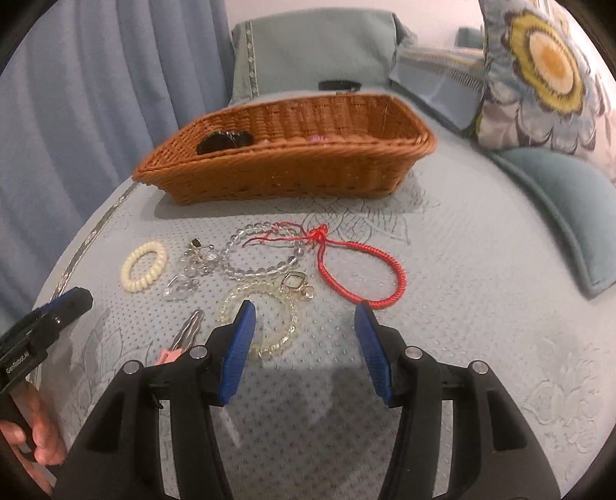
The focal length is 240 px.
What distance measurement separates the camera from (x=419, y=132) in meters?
0.16

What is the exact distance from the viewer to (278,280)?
152 mm

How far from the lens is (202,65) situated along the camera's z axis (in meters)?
0.72

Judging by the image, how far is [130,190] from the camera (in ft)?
1.07

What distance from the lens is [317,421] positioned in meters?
0.09

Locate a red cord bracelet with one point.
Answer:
(365,269)

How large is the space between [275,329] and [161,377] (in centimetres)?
7.5

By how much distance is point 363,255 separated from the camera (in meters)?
0.16

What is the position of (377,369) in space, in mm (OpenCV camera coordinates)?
(26, 43, 76)

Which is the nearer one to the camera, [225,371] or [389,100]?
[225,371]

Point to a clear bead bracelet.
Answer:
(261, 254)

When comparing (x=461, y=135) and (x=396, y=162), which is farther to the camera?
(x=461, y=135)

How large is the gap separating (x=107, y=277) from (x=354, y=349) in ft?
0.78

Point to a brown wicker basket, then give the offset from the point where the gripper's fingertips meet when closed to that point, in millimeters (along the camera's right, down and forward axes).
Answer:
[292, 161], offset (-11, -99, 30)

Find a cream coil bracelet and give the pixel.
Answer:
(144, 265)

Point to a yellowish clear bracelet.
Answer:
(266,311)

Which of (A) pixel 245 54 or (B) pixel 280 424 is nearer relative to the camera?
(B) pixel 280 424

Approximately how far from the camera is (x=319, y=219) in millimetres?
190

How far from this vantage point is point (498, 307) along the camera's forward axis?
0.12 meters

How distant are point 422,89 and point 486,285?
67.3cm

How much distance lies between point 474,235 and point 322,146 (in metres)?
0.14

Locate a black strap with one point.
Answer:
(338,85)

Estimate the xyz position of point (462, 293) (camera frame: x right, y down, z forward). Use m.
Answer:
(0.101, 0.028, 0.129)
